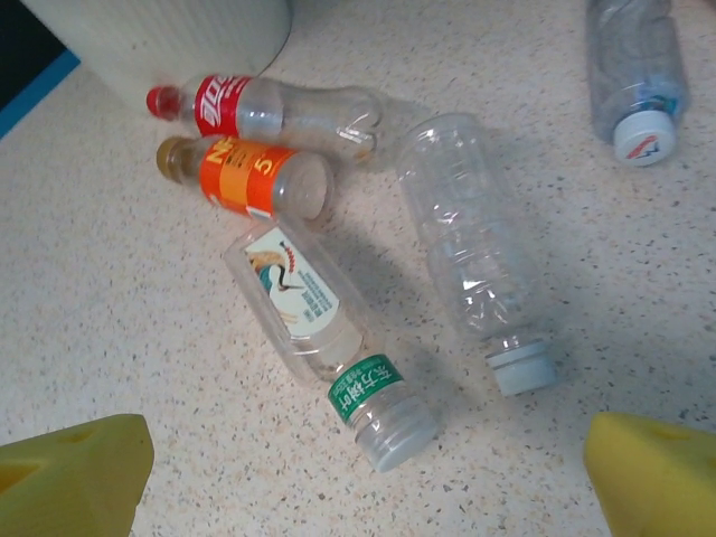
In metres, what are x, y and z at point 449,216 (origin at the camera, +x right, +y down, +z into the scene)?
(0.049, -0.031, 0.242)

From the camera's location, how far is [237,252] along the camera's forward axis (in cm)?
27.1

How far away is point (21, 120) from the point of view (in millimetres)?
528

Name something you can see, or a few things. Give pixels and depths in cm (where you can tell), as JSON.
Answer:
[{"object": "speckled counter", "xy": [134, 336], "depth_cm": 33.1}, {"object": "green-capped bottle", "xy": [319, 324], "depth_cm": 23.5}, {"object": "clear unlabelled bottle", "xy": [470, 247]}]

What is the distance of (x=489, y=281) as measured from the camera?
0.232 meters

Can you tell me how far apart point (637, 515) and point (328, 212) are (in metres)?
0.286

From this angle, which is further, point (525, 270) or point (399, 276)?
point (399, 276)

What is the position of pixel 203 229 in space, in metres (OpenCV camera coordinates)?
(-0.131, -0.036, 0.367)

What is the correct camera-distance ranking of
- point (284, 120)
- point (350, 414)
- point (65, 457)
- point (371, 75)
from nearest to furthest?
point (65, 457) → point (350, 414) → point (284, 120) → point (371, 75)

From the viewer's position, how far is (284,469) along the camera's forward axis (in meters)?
0.259

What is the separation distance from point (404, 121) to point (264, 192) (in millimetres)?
149

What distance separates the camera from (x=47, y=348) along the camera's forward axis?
0.347m

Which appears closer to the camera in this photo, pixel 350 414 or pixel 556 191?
pixel 350 414

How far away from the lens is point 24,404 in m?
0.326

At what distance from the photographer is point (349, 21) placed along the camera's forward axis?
46.0 centimetres

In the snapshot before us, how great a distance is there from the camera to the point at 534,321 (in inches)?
9.40

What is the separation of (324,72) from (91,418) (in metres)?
0.359

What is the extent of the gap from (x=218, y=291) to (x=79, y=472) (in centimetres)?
27.0
